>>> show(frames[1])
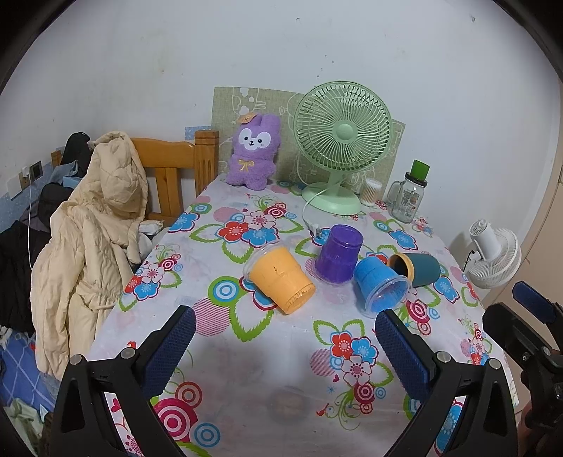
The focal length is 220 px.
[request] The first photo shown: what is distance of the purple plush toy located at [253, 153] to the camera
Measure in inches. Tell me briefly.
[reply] It's roughly 20.9 in from the lens.
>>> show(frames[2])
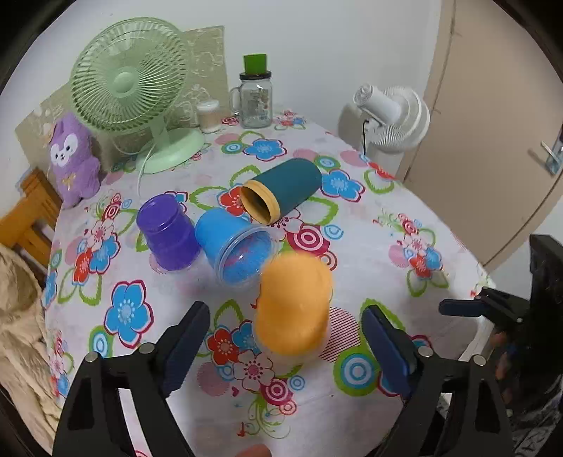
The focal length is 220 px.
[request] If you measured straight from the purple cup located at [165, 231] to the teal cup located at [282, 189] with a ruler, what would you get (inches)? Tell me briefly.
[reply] My estimate is 5.8 in.
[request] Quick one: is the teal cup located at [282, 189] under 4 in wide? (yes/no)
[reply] Yes.
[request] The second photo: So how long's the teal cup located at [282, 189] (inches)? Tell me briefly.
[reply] It measures roughly 4.7 in.
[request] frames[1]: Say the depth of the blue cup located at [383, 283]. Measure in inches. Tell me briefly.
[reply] Depth: 10.3 in.
